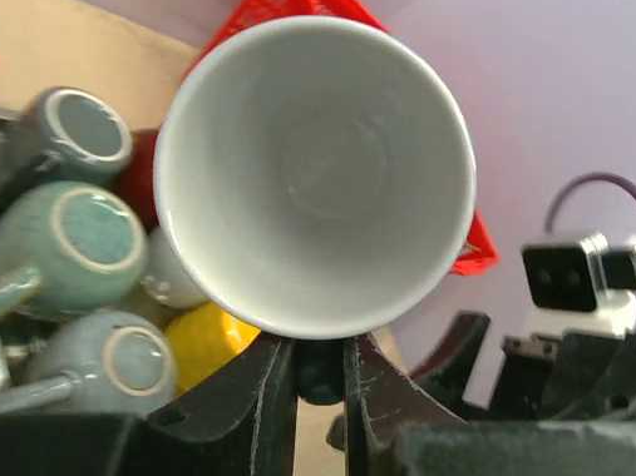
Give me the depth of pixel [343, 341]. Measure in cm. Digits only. 12.1
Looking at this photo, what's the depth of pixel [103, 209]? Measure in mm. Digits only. 400
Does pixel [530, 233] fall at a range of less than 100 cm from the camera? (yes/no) Yes.
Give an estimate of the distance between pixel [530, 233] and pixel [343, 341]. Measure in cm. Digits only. 74.9
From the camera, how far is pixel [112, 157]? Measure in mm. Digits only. 428
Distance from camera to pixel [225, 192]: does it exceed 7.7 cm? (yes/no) Yes.
